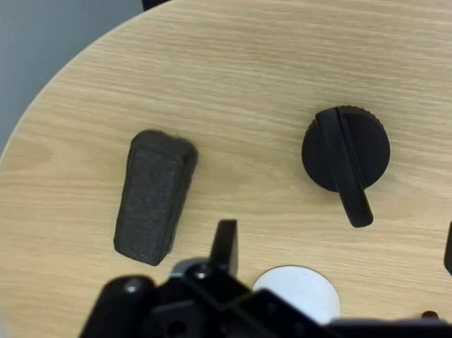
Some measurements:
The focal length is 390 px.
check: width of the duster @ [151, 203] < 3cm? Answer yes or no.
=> No.
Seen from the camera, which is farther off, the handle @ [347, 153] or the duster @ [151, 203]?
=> The duster.
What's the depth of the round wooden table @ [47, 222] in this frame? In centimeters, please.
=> 40cm.
